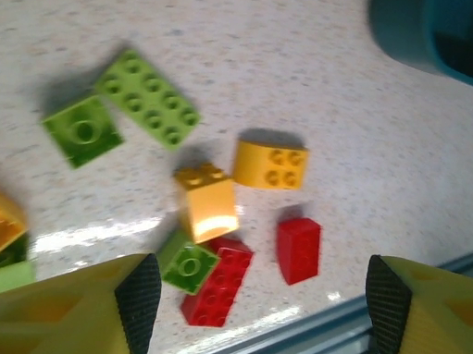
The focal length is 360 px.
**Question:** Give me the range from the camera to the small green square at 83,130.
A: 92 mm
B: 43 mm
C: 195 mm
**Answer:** C

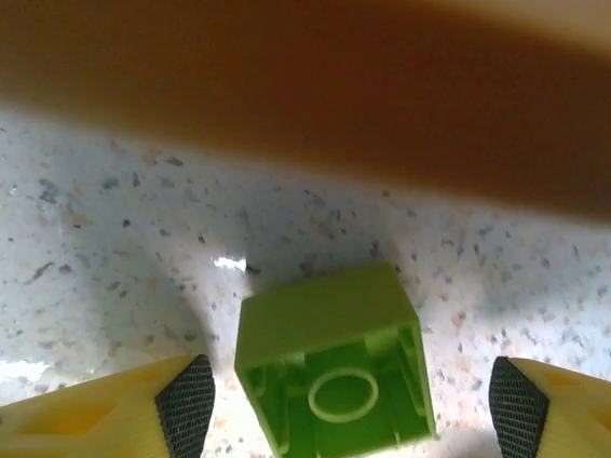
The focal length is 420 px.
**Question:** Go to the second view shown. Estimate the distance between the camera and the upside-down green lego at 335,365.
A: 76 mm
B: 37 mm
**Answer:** A

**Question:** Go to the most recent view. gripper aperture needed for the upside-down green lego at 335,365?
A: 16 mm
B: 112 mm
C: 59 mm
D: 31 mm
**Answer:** D

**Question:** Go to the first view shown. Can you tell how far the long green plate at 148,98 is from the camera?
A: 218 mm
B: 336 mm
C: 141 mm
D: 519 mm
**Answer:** A

